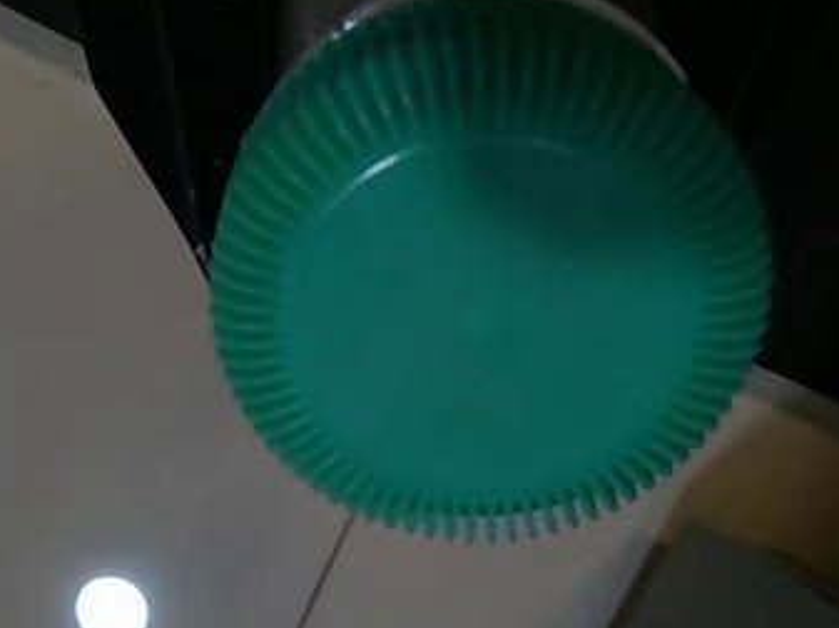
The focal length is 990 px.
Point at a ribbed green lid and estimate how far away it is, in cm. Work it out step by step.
Position in the image: (491, 260)
Edges: (275, 449), (688, 92)
Apparent span = √((688 − 275)² + (449 − 92)²) = 546 px
Real span ≈ 3.7 cm
Distance from the camera = focal length × real span ÷ apparent span = 990 × 3.7 ÷ 546 = 6.7 cm
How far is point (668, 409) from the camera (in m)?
0.07
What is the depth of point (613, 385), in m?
0.07
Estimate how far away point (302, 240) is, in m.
0.06
